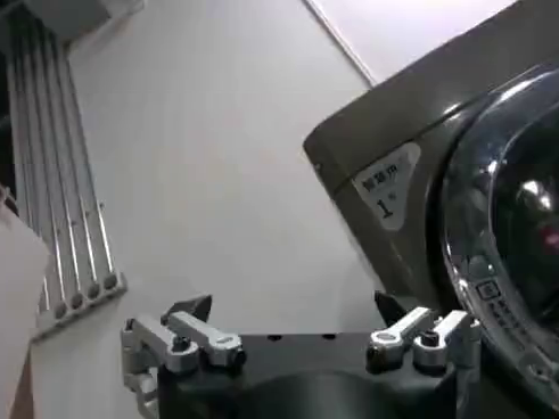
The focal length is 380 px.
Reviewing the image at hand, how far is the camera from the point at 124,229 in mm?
1671

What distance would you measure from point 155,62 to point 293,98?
91.3 centimetres

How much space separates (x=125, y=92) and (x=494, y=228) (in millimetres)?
2008

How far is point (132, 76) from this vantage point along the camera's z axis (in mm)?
2070

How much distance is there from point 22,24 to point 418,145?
314.4cm

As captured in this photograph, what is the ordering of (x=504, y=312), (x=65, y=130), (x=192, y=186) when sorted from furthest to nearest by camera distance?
(x=65, y=130)
(x=192, y=186)
(x=504, y=312)

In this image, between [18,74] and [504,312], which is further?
[18,74]

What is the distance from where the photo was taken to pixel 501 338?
46.9 cm

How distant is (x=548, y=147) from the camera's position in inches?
21.94

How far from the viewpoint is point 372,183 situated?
63.9 centimetres

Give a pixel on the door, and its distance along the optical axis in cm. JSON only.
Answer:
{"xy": [552, 215], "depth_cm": 55.9}

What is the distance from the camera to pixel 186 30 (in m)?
2.06

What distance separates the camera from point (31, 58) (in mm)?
2461

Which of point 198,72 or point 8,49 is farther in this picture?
point 8,49

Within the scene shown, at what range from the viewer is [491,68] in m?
0.65

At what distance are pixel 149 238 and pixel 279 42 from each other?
1.08 meters

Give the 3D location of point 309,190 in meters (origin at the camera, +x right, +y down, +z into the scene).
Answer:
(0.112, -0.071, 1.427)

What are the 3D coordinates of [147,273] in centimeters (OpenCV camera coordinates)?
(-54.3, 26.5, 153.9)
